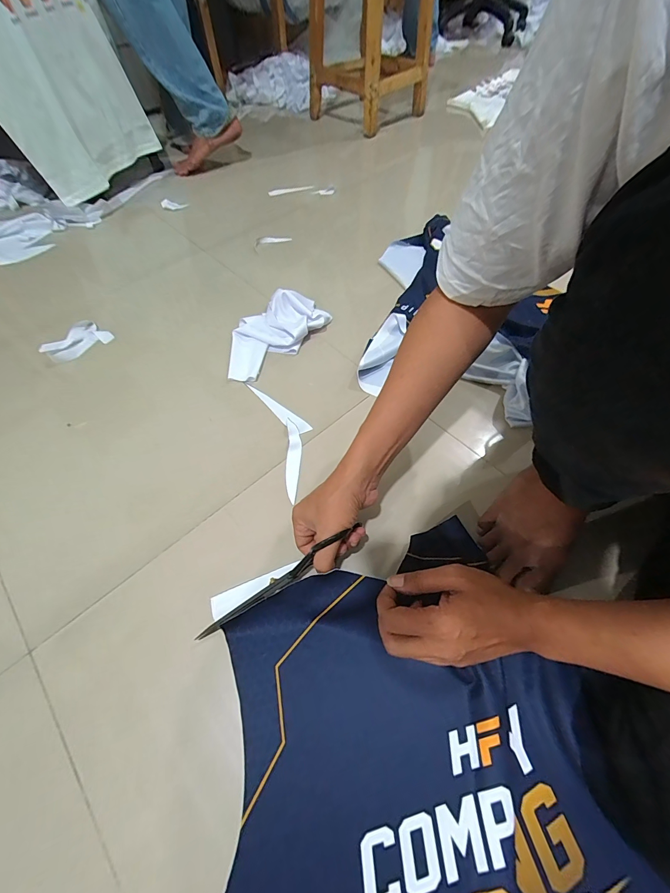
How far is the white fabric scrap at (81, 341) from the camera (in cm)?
67.6
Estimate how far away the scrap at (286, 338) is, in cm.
67.4
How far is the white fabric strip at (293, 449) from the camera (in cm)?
57.1
